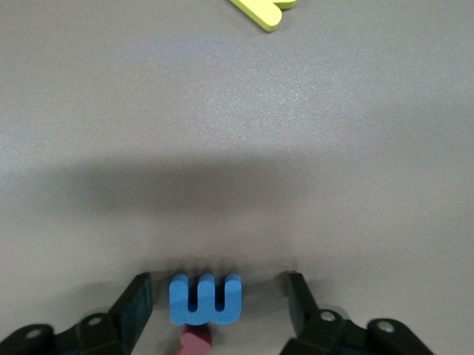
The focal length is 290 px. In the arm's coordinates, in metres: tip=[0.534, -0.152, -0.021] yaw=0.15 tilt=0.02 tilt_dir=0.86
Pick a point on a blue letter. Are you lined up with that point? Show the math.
Blue letter: pixel (206, 299)
Spot straight below the gripper: (219, 282)
Offset right in the image ≈ -0.006 m
Offset up in the image ≈ 0.002 m
Image right, in the arm's axes = (cos(yaw), sin(yaw)) = (cos(0.15), sin(0.15)) = (0.989, 0.149)
Image up, in the arm's axes = (-sin(yaw), cos(yaw)) = (-0.149, 0.989)
Move = offset right · image right + offset up · image up = -0.006 · (0.989, 0.149) + 0.002 · (-0.149, 0.989) = (-0.006, 0.001) m
Goal = tip + move = (0.534, -0.152) + (-0.006, 0.001) = (0.528, -0.151) m
Length of the move = √((-0.006)² + 0.001²) = 0.006 m
Lined up (within 0.02 m)? 0.006 < 0.02, so yes
